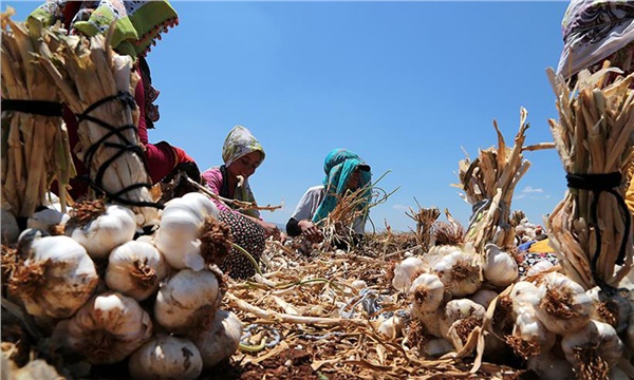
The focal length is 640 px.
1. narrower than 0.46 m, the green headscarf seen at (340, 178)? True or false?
true
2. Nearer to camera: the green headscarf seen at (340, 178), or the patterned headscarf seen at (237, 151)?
patterned headscarf
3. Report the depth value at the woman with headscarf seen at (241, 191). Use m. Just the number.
3.07
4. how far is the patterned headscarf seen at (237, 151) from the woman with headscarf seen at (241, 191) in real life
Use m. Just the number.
0.19
